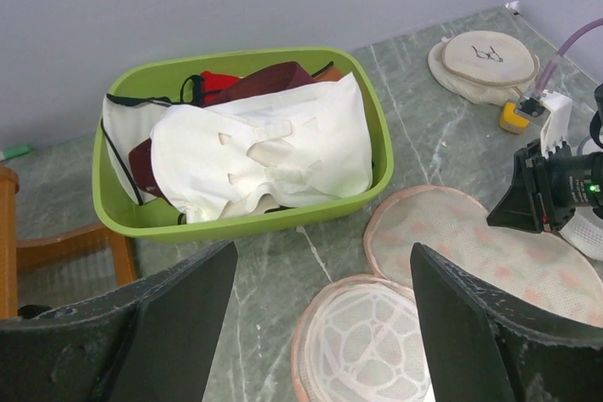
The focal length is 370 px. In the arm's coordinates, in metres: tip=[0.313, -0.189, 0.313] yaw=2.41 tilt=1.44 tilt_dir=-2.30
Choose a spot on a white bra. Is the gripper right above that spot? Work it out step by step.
White bra: at (259, 152)
Going straight down, the gripper lands at: (320, 363)
Offset right in the image ≈ -0.083 m
Offset up in the image ≈ 0.226 m
Image right, in the arm's axes = (cos(yaw), sin(yaw)) = (cos(2.41), sin(2.41)) = (-0.744, 0.668)
Image up, in the arm's axes = (-sin(yaw), cos(yaw)) = (-0.668, -0.744)
Move = offset right × image right + offset up × image up = -0.083 × (-0.744, 0.668) + 0.226 × (-0.668, -0.744) = (-0.089, -0.224) m
Goal = tip + move = (0.313, -0.189) + (-0.089, -0.224) = (0.224, -0.413) m
Distance to move = √((-0.089)² + (-0.224)²) = 0.241 m
Lined up (within 0.02 m)? 0.241 ≥ 0.02, so no
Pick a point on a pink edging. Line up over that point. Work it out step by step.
Pink edging: at (412, 191)
Going straight down, the gripper lands at: (320, 363)
Offset right in the image ≈ 0.122 m
Offset up in the image ≈ 0.233 m
Image right, in the arm's axes = (cos(yaw), sin(yaw)) = (cos(2.41), sin(2.41)) = (-0.744, 0.668)
Image up, in the arm's axes = (-sin(yaw), cos(yaw)) = (-0.668, -0.744)
Move = offset right × image right + offset up × image up = 0.122 × (-0.744, 0.668) + 0.233 × (-0.668, -0.744) = (-0.246, -0.092) m
Goal = tip + move = (0.313, -0.189) + (-0.246, -0.092) = (0.067, -0.281) m
Distance to move = √((-0.246)² + (-0.092)²) = 0.263 m
Already lined up (within 0.02 m)? 0.263 ≥ 0.02, so no
